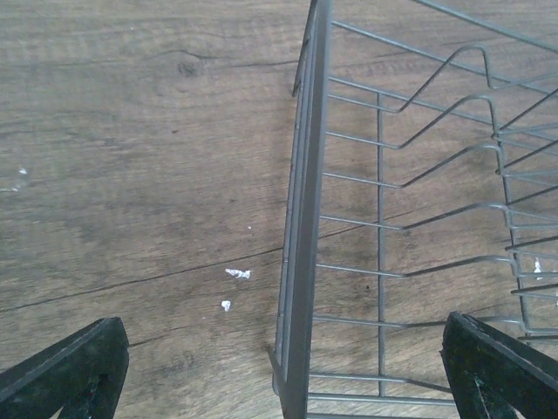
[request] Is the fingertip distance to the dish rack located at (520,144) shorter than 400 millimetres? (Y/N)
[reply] Y
